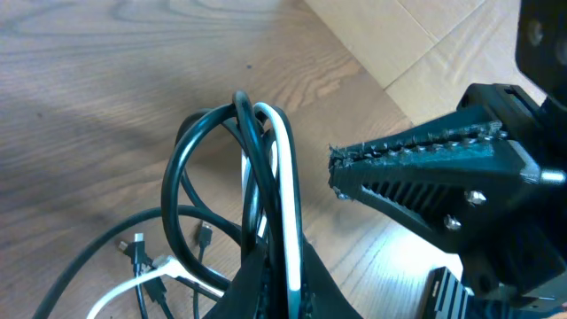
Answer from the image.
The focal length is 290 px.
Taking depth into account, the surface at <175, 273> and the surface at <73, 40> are 320 millimetres apart.
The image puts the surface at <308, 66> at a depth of 643 millimetres.
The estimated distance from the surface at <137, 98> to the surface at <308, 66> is 387 millimetres.
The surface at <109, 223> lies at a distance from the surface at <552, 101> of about 343 millimetres.
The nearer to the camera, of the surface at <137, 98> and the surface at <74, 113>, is the surface at <74, 113>.
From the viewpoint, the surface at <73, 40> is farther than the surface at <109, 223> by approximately 81 millimetres.
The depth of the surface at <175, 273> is 292 millimetres.
